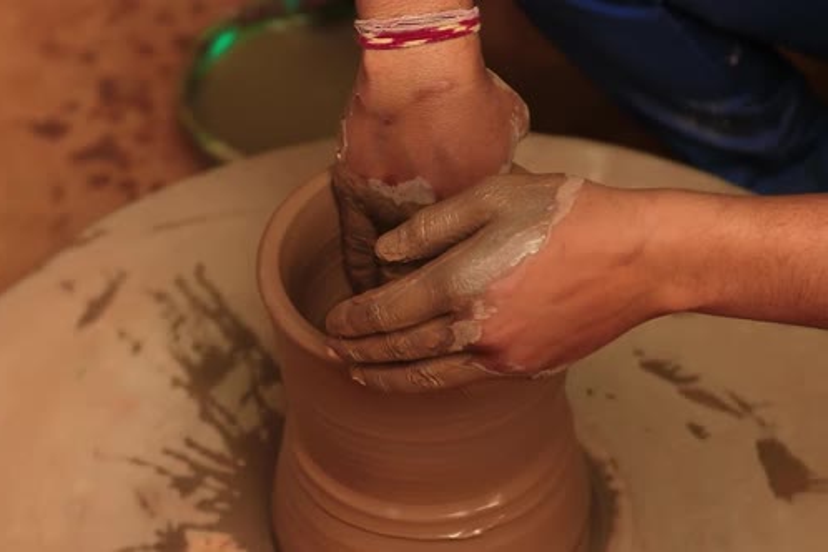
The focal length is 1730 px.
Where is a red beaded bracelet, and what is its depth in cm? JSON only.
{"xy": [416, 29], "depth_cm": 86.0}
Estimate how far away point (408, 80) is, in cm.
86.9
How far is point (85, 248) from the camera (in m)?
1.159
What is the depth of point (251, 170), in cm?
121.4
